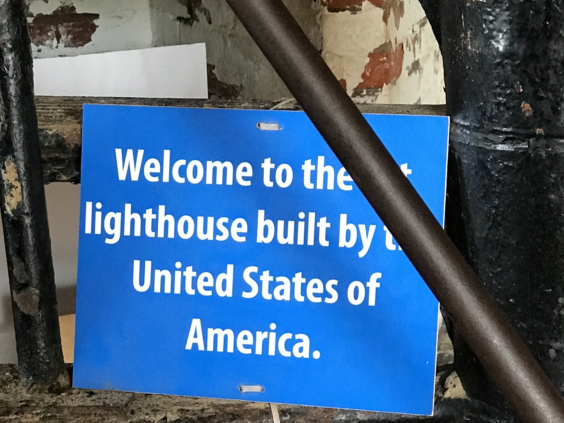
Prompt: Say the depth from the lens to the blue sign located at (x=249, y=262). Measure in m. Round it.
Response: 1.4 m.

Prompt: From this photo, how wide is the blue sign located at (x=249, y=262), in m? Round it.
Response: 0.3 m.

